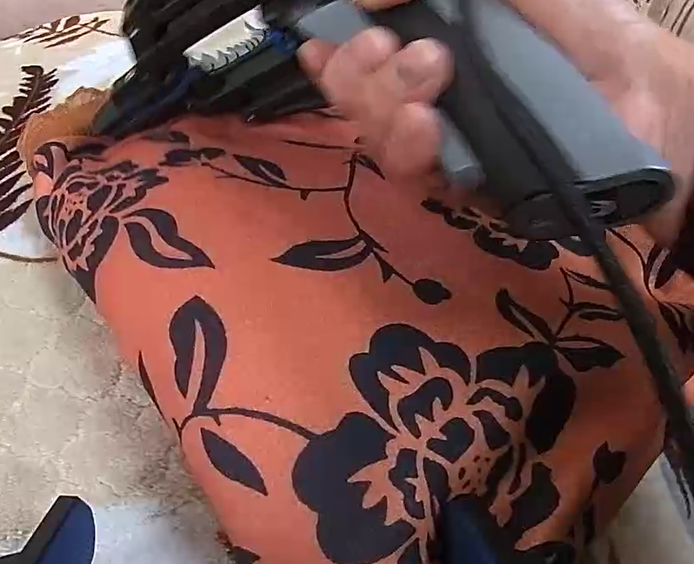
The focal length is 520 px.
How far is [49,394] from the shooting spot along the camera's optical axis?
0.469 ft

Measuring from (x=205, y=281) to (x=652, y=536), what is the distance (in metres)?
0.181

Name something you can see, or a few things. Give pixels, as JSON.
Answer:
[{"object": "black cable", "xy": [680, 408]}]

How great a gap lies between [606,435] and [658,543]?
0.237 ft

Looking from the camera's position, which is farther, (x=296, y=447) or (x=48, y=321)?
(x=48, y=321)

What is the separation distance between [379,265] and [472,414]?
5.2 cm

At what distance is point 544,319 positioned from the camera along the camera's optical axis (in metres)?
0.152

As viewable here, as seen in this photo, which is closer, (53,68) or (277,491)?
(277,491)

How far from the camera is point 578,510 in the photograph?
0.394 ft

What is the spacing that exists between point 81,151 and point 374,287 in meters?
0.142

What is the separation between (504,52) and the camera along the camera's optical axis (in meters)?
0.119

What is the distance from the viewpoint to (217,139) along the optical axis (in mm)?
204

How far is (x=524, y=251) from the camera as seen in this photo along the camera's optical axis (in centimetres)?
17.8

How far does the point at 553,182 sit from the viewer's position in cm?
10.6

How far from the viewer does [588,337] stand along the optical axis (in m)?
0.150

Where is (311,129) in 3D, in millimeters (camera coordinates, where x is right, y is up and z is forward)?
(-14, 70, 232)

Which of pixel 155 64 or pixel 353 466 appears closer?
pixel 353 466

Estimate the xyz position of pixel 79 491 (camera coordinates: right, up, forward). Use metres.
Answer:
(-0.073, -0.057, 0.122)
